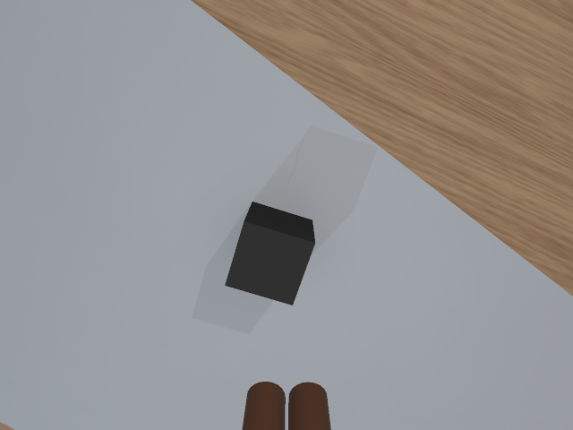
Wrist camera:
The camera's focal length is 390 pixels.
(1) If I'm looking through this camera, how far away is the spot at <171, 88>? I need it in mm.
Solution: 201
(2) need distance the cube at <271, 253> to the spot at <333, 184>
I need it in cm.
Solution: 5.5
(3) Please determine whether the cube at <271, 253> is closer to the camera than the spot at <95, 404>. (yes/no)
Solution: Yes.
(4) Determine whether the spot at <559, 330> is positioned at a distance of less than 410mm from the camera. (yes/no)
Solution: Yes.
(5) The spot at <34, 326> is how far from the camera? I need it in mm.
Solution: 247
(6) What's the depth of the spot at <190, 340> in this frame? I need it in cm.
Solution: 24.7
